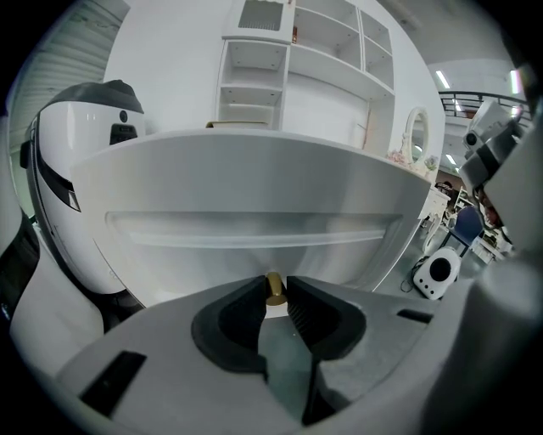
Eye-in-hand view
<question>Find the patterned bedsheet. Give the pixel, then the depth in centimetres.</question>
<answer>I can't tell, because I don't see any patterned bedsheet.</answer>
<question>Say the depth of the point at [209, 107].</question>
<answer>Maybe 55.1 centimeters.</answer>
